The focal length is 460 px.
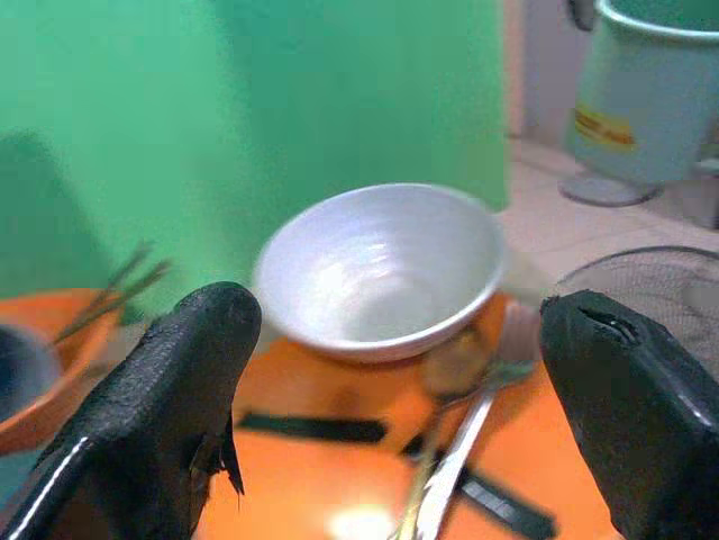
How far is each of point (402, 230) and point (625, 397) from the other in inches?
11.08

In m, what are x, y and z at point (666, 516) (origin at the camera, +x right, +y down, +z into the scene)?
(0.042, 0.034, 0.064)

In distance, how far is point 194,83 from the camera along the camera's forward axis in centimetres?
34.4

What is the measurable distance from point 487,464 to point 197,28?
33.8cm

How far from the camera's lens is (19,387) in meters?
0.314

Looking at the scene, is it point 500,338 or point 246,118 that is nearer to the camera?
point 500,338

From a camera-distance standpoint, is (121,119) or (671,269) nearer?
(121,119)

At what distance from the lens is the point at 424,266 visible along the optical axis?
34.0 cm

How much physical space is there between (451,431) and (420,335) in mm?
54

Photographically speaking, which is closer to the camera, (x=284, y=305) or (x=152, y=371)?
(x=152, y=371)

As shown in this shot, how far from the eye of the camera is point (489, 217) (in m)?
0.298

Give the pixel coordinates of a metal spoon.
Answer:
[460,440]

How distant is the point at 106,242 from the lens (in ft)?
1.245

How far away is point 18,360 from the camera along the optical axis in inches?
12.34

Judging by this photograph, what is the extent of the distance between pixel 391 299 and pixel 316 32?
208 mm

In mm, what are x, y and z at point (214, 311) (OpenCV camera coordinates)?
(-26, 7, 81)

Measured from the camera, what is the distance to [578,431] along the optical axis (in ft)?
0.282

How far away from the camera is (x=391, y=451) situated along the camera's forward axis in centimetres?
23.9
